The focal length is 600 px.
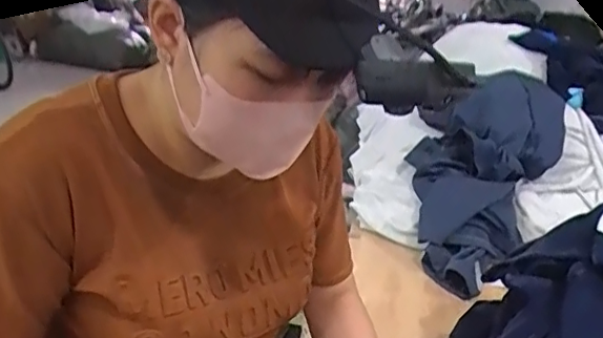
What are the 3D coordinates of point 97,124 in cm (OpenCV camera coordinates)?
(-16.5, -3.6, 48.3)

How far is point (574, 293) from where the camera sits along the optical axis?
0.638 m

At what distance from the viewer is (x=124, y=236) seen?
1.703 feet

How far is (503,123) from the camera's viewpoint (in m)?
1.259

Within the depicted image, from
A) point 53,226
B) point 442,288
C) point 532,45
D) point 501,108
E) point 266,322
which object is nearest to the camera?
point 53,226

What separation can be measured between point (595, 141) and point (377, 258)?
54.7 centimetres

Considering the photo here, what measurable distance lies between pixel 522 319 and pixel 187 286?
38.7 centimetres

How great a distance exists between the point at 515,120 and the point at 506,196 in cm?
17.8

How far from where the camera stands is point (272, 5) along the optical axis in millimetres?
398

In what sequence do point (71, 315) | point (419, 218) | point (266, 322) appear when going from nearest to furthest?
point (71, 315)
point (266, 322)
point (419, 218)

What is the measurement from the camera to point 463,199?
1.130 metres

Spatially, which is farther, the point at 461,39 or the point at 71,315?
the point at 461,39

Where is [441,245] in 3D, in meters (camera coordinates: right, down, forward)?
(0.252, 0.137, 1.076)

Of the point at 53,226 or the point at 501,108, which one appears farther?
the point at 501,108

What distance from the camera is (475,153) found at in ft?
3.941

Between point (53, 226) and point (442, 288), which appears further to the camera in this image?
point (442, 288)

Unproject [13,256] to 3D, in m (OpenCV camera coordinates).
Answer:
(-0.225, 0.068, 0.466)

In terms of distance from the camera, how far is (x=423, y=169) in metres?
1.213

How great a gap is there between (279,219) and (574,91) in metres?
1.036

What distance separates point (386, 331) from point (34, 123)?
1.955 feet

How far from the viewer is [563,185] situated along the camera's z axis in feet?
4.038

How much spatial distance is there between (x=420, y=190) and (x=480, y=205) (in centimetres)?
11.6

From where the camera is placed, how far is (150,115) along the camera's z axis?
0.539 m
